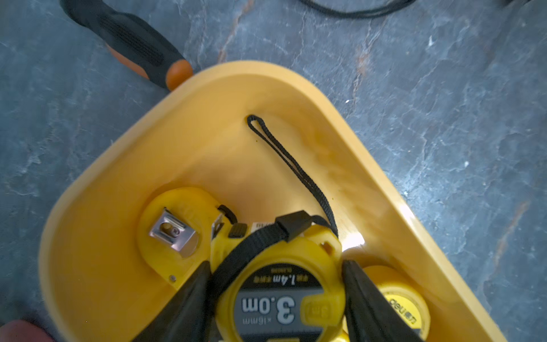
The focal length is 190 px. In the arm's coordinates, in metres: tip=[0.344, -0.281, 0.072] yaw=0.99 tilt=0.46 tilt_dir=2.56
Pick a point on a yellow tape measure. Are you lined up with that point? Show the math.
Yellow tape measure: at (281, 298)
Where the gripper would land: (276, 273)
Gap right in the image ≈ 0.002 m
Gap up in the image ≈ 0.002 m
Image right, in the arm's axes = (cos(yaw), sin(yaw)) = (cos(0.99), sin(0.99)) = (0.549, 0.836)
Image up, in the arm's axes = (-sin(yaw), cos(yaw)) = (-0.836, 0.549)
Move = gap right * image right + gap up * image up = 0.002 * (0.549, 0.836) + 0.002 * (-0.836, 0.549) = (-0.001, 0.003) m
Target = tip + move = (0.344, -0.281) + (-0.001, 0.003) = (0.343, -0.278) m
Length of the move = sqrt((-0.001)^2 + 0.003^2) = 0.003 m
Lined up (within 0.02 m)? 0.003 < 0.02, so yes
